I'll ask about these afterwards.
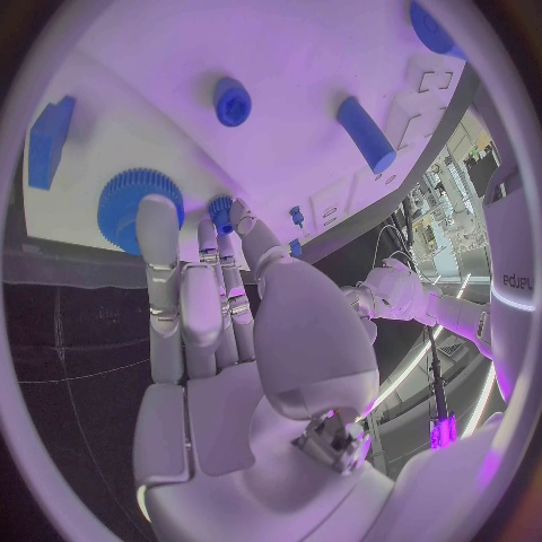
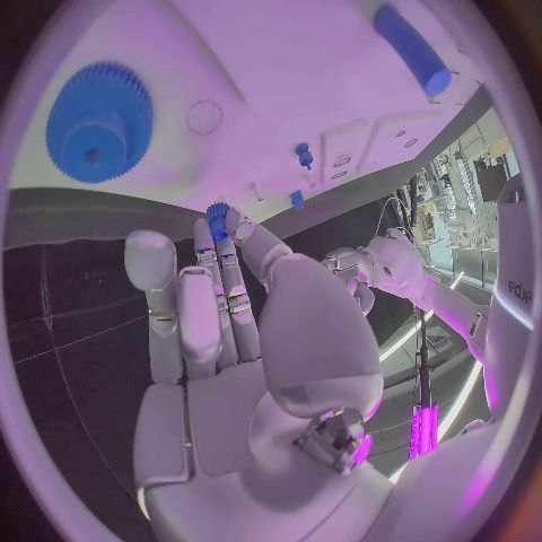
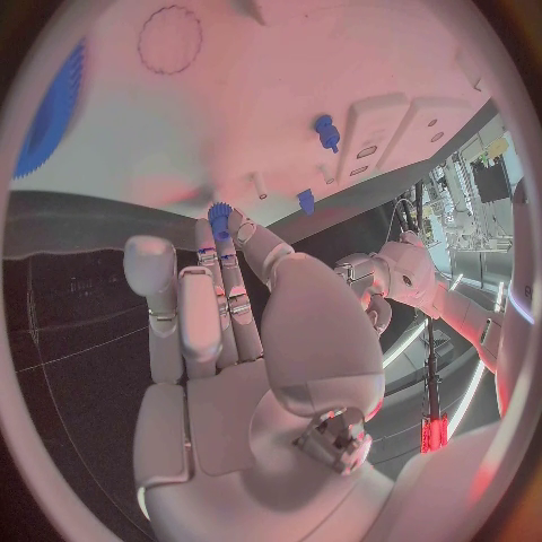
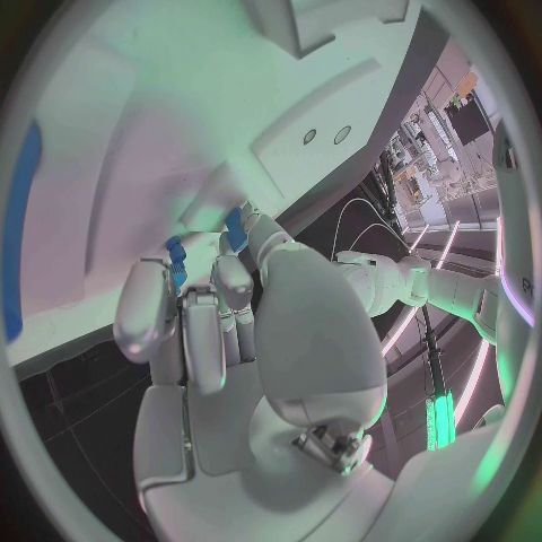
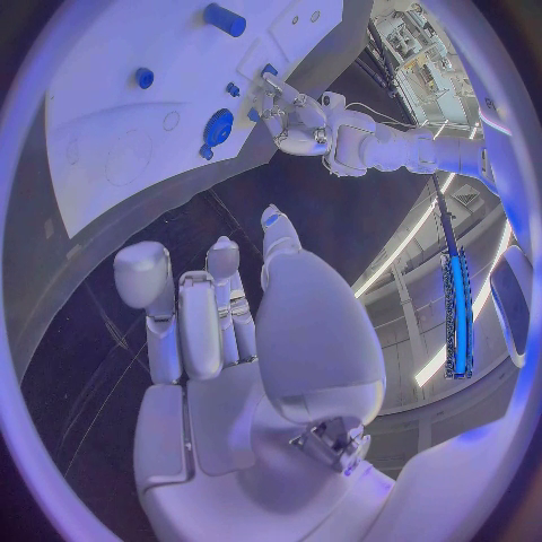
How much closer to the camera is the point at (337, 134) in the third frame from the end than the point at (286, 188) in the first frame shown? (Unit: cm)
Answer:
5.4
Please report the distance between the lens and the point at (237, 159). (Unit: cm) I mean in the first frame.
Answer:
8.0
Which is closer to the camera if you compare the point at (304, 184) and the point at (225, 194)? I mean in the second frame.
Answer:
point at (225, 194)
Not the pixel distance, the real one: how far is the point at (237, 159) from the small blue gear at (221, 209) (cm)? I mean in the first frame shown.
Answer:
4.2
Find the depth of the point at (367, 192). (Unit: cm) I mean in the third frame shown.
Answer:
27.9
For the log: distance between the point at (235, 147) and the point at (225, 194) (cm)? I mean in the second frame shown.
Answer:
7.0
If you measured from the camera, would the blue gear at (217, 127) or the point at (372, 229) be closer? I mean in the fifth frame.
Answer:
blue gear at (217, 127)
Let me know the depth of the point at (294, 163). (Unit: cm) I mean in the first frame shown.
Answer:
10.4
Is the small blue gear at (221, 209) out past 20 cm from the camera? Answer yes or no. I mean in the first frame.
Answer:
No
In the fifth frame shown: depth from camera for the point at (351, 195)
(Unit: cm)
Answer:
85.3
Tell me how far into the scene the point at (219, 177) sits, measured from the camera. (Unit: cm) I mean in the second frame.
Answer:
13.8
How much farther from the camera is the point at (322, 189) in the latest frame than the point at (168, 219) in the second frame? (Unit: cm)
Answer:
65.0
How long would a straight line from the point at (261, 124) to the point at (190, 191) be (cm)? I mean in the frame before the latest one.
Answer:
5.5
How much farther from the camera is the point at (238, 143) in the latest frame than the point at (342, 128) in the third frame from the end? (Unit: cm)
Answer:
23.7
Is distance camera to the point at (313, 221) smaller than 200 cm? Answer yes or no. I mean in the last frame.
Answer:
Yes
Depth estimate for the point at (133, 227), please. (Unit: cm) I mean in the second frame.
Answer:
14.5
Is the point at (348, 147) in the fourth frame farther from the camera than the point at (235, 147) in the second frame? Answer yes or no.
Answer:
Yes
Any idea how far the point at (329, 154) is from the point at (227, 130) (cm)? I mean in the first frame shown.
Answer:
8.5
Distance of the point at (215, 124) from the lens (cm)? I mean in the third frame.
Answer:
6.6
